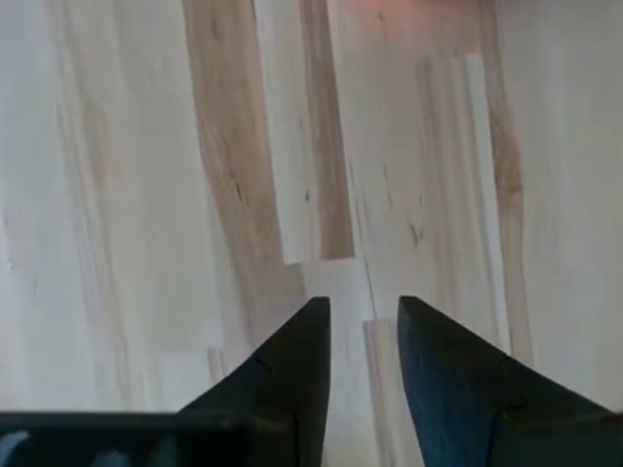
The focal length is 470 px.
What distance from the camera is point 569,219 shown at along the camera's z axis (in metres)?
0.272

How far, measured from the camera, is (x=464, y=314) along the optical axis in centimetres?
28.1

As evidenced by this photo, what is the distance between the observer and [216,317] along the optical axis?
11.64 inches

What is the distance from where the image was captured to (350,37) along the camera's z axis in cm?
27.9

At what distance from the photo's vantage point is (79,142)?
11.75 inches

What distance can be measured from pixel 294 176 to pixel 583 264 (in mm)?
183

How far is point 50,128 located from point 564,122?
0.318 m

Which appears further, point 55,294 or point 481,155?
point 55,294

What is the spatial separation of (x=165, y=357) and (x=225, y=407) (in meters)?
0.261

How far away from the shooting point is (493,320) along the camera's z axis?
0.916 feet

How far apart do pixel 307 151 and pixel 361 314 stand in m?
0.106

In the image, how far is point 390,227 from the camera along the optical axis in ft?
0.927

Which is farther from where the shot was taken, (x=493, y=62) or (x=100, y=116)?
(x=100, y=116)

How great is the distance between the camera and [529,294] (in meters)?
0.277

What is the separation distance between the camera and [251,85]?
0.286 metres

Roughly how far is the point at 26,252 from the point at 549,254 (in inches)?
13.01

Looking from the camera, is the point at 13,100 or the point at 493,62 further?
the point at 13,100

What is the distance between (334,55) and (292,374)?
0.249 meters

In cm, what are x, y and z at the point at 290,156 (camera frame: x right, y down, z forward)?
(-1.3, -4.7, 28.6)

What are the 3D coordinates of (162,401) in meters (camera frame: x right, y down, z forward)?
(-0.096, 0.109, 0.302)

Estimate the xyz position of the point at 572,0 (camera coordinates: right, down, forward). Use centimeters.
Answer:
(15.3, -13.7, 26.6)
